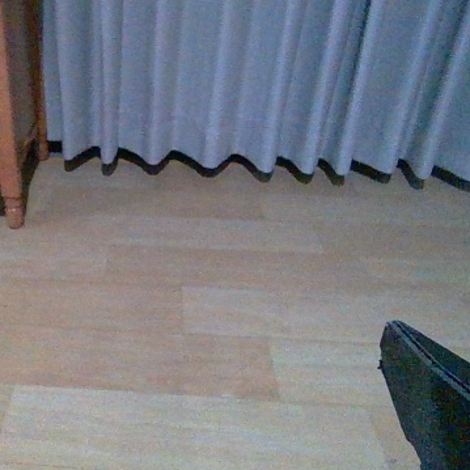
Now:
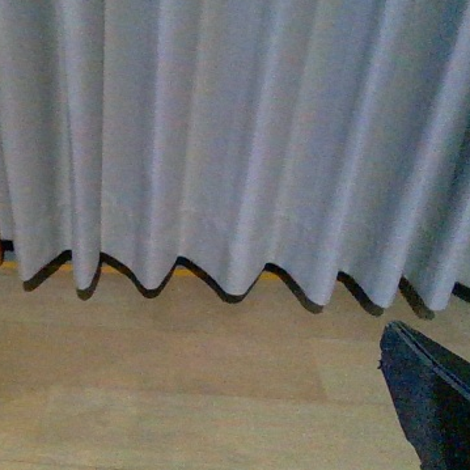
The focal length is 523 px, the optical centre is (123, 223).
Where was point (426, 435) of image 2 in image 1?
on the gripper
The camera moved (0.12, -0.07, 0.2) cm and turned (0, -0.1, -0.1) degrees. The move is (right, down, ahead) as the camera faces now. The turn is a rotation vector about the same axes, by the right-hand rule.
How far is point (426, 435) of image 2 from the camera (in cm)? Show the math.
Same point in image 1: it moves with the camera, so can't triangulate
Depth ≈ 8.8 cm
